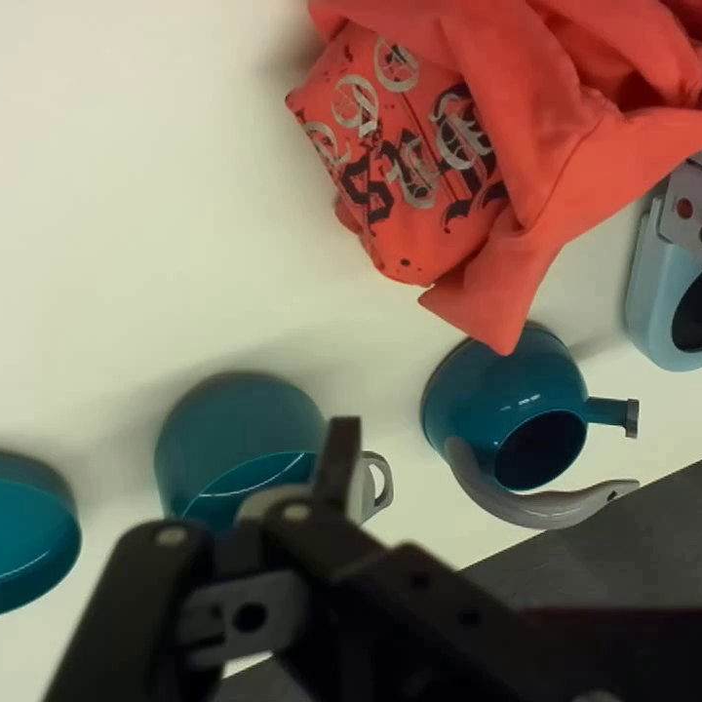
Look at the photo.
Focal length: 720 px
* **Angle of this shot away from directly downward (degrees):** 42
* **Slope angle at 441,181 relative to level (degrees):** 47
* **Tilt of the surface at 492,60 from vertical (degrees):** 56
